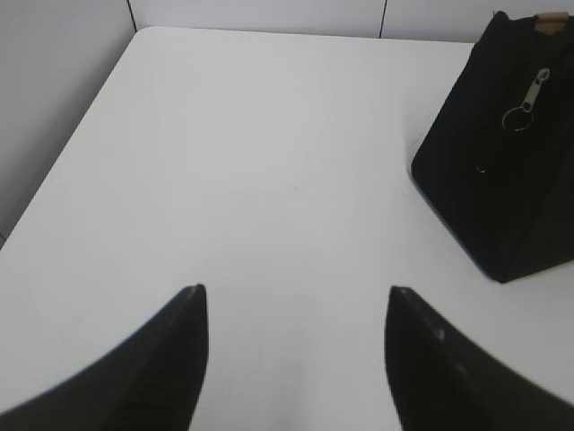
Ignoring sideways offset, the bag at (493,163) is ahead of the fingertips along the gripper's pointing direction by 25 centimetres.
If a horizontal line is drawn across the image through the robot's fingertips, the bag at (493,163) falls above it.
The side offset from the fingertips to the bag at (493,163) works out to 16 centimetres right.
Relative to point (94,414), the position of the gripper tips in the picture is higher.
